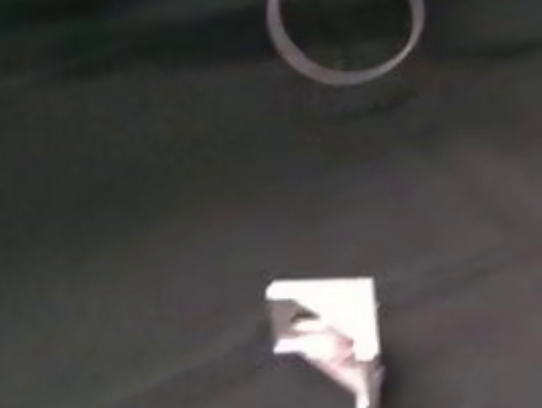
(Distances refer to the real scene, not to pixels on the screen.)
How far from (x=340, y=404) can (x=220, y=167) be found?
0.161 metres

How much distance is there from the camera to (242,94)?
0.469m

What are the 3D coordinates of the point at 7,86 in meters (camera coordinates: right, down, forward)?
(-0.152, -0.067, 0.498)

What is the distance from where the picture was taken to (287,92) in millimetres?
466

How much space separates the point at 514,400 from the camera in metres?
0.294

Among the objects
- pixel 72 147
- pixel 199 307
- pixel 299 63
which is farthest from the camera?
pixel 72 147

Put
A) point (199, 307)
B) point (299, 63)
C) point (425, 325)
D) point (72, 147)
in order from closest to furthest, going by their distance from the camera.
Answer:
point (425, 325) < point (199, 307) < point (299, 63) < point (72, 147)

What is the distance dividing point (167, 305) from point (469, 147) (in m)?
0.177

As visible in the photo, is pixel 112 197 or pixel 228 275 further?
pixel 112 197

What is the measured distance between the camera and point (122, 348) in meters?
0.339

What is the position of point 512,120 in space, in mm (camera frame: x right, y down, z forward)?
(131, -45, 427)

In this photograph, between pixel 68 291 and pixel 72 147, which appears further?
pixel 72 147

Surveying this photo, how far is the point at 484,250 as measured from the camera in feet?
1.171

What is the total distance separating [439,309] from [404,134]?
124 mm

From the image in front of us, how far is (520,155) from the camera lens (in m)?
0.404

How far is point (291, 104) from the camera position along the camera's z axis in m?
0.458

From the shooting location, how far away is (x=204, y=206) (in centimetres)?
40.1

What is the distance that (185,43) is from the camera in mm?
515

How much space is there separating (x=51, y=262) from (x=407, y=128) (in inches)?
7.56

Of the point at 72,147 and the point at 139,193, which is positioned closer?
the point at 139,193

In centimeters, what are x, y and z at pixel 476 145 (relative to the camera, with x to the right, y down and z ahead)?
(10.7, -3.1, 41.4)

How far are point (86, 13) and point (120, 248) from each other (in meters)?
0.226

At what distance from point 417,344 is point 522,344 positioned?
0.142ft
